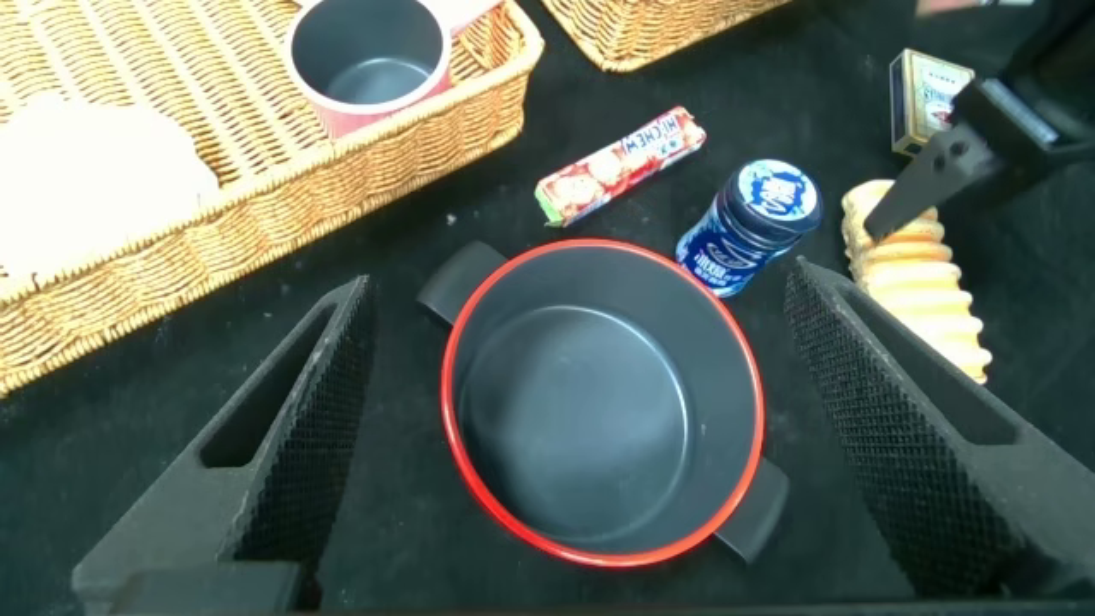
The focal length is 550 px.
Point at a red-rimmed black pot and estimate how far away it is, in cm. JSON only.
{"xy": [603, 396], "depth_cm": 30.8}
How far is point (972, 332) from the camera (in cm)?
31.6
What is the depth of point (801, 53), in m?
0.451
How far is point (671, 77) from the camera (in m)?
0.414
